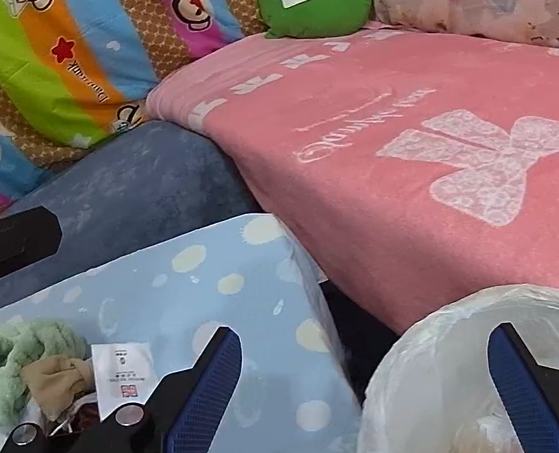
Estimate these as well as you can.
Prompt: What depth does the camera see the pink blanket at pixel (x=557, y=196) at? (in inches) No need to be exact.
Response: Approximately 15 inches.

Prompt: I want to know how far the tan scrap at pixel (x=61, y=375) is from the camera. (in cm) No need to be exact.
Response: About 33 centimeters from the camera.

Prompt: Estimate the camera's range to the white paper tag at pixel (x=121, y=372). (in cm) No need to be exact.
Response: Its depth is about 37 centimeters.

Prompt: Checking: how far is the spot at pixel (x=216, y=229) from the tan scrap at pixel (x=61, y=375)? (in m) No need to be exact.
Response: Straight line: 0.30 meters.

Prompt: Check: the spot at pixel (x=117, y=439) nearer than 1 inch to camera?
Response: No

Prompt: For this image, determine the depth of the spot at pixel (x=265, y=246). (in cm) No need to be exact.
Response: Maybe 51 centimeters.

